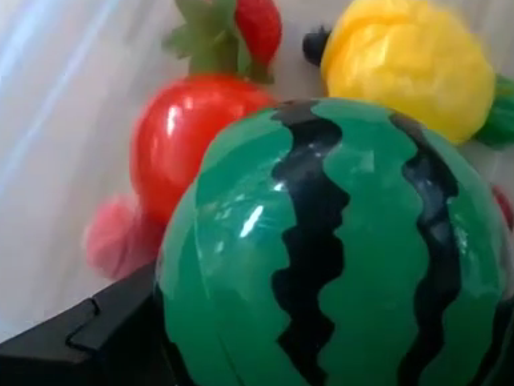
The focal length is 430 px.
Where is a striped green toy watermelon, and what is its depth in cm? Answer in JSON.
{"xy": [332, 254], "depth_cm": 6.1}
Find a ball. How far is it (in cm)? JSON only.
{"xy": [179, 296], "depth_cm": 6.8}
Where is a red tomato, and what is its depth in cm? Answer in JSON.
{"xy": [187, 136], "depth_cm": 11.9}
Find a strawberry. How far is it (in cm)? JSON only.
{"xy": [253, 20], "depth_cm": 14.9}
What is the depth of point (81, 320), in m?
0.065
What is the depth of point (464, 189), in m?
0.068
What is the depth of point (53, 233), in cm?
16.8
